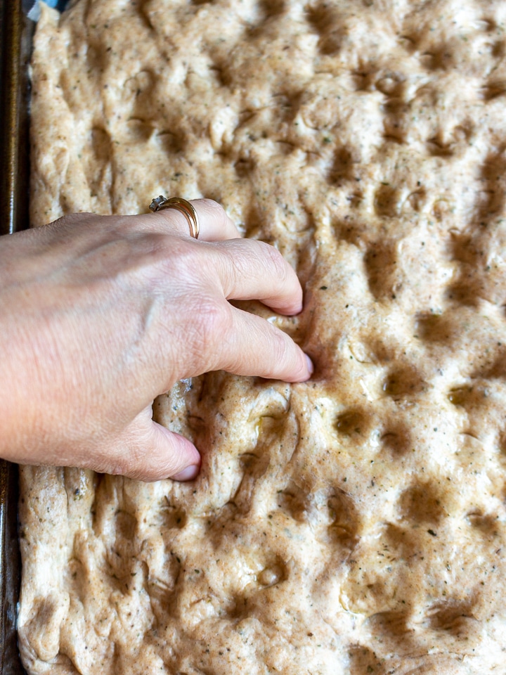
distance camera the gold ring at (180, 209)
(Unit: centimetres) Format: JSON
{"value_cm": 27.4}

